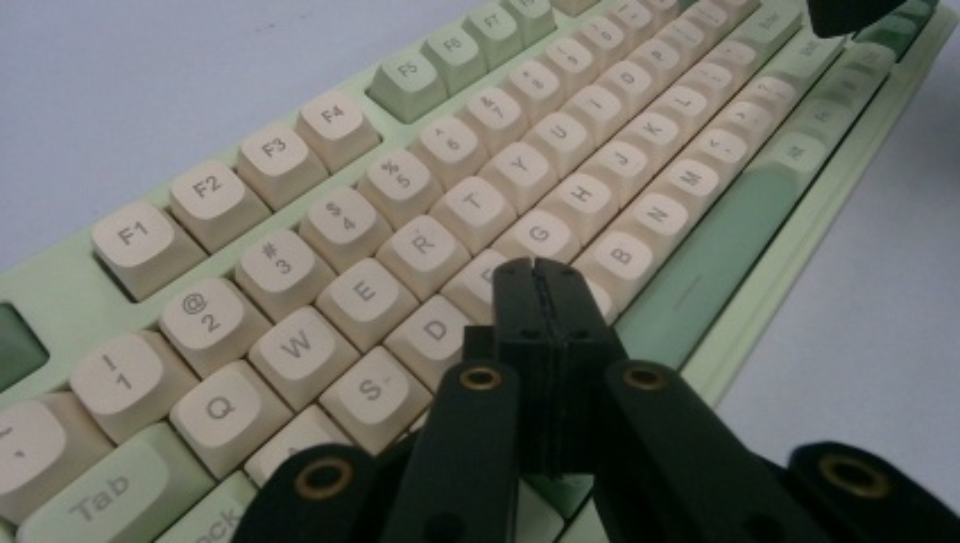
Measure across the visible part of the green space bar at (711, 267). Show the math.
Actual span ≈ 1.7 cm
Opposite edges: (684, 244), (734, 286)
Span in pixels = √((734 − 684)² + (286 − 244)²) = 65 px
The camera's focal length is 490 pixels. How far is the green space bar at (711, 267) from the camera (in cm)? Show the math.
Depth = focal length × actual span ÷ span in pixels = 490 × 1.7 ÷ 65 = 12.8 cm
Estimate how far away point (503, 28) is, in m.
0.165
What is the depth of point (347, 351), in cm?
11.0
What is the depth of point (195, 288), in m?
0.108
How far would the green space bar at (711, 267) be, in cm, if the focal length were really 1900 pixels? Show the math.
Depth = focal length × actual span ÷ span in pixels = 1900 × 1.7 ÷ 65 = 49.7 cm
